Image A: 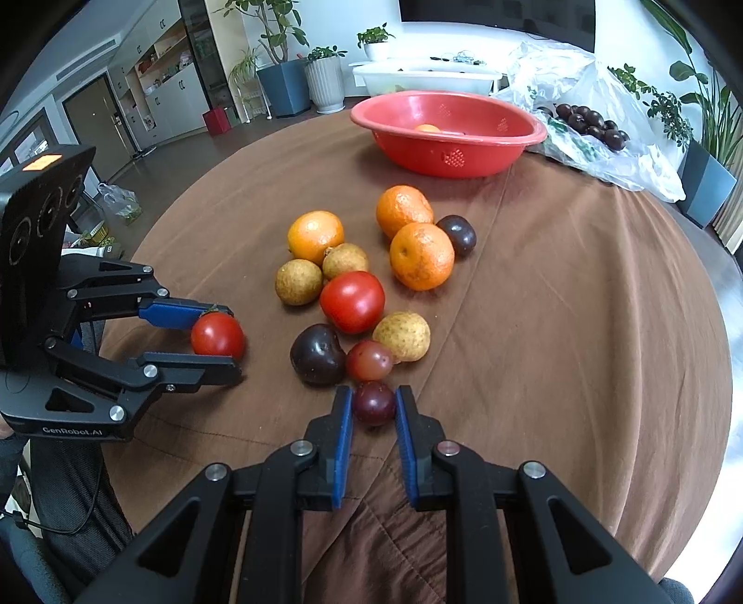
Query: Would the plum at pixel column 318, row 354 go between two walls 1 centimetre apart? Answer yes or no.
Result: No.
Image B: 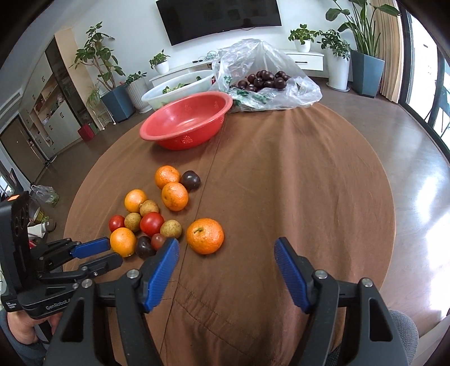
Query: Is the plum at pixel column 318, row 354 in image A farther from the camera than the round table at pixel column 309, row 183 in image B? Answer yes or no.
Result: No.
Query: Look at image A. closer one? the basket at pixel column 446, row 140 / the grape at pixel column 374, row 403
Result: The grape.
